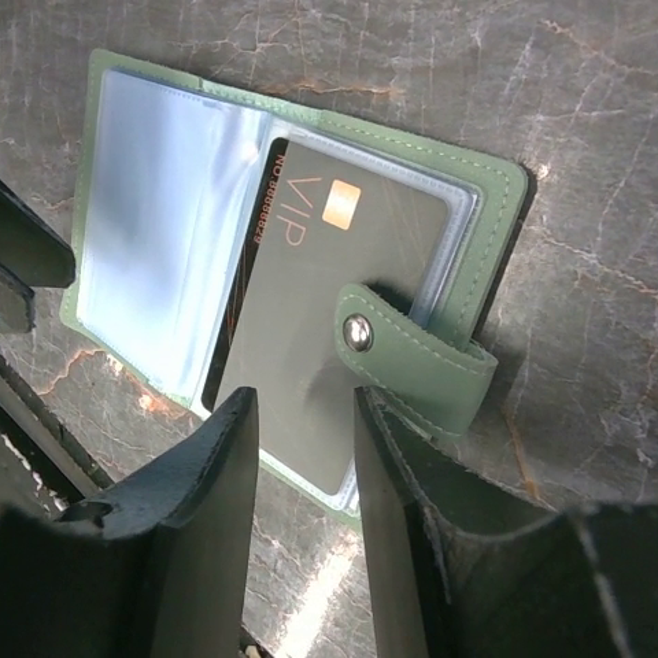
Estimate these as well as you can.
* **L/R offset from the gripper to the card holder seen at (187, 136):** left: 1.4 inches
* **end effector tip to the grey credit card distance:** 1.8 inches
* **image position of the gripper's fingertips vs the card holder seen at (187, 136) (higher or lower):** lower
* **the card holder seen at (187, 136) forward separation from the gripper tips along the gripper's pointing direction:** 2.9 inches
